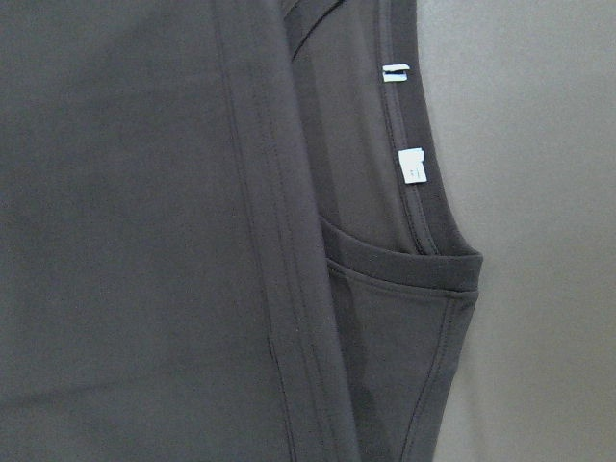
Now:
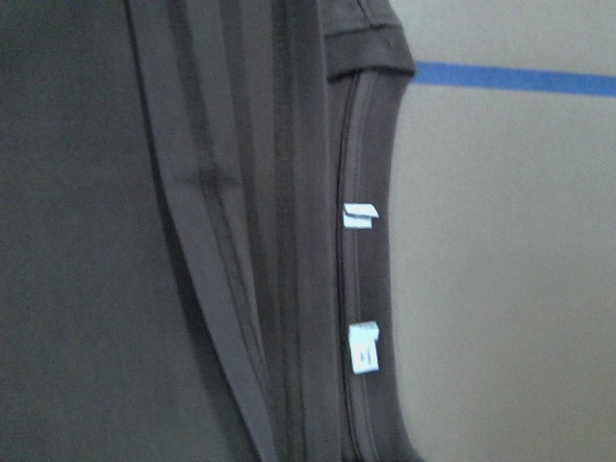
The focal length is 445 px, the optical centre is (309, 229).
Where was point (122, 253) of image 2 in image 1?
[236, 119]
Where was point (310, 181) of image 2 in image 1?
[355, 54]
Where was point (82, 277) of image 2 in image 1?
[213, 137]
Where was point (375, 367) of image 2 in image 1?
[425, 181]
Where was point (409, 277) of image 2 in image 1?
[444, 114]
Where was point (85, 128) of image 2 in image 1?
[207, 47]
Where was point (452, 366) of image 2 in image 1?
[494, 179]
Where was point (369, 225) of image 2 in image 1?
[404, 78]
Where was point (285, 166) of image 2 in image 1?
[336, 47]
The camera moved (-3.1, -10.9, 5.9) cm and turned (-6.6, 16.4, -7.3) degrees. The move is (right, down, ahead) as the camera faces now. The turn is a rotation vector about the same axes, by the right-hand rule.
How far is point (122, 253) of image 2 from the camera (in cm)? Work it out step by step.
Match in image 1: (236, 119)
Lens distortion: small
With the camera's turn undone = (236, 119) rotated by (6.6, -16.4, 7.3) degrees = (110, 31)
Parallax in y = 31 − 253 = -222 px
Pixels from centre = 31 − 229 = -198 px
Depth = (focal length × move down − pixels from centre × move ahead) / parallax = (445 × (-10.9) − (-198) × 5.9) / (-222) = (-4850.5 − (-1168.2)) / (-222) = -3682.3 / (-222) = 16.6 cm
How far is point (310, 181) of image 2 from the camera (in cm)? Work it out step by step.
Match in image 1: (355, 54)
Lens distortion: small
With the camera's turn undone = (355, 54) rotated by (6.6, -16.4, 7.3) degrees = (253, -10)
Parallax in y = -10 − 181 = -191 px
Pixels from centre = -10 − 229 = -239 px
Depth = (focal length × move down − pixels from centre × move ahead) / parallax = (445 × (-10.9) − (-239) × 5.9) / (-191) = (-4850.5 − (-1410.1)) / (-191) = -3440.4 / (-191) = 18.0 cm
